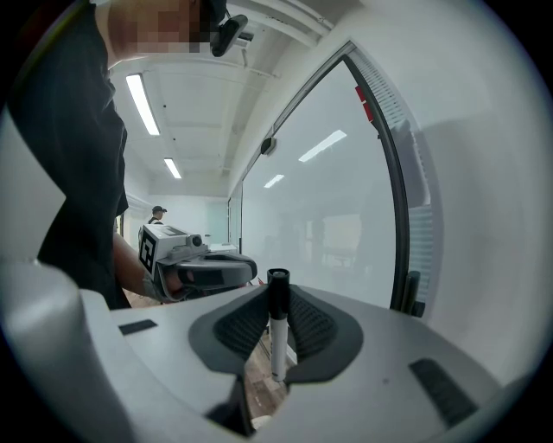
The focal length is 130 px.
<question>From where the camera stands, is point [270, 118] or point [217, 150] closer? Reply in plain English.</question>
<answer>It looks like point [270, 118] is nearer.</answer>
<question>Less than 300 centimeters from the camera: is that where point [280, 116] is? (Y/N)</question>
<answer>Y.</answer>
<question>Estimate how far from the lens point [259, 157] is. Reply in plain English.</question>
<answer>Close to 78 centimeters.</answer>
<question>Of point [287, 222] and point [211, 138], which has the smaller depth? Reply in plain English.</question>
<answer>Point [287, 222] sits closer.</answer>
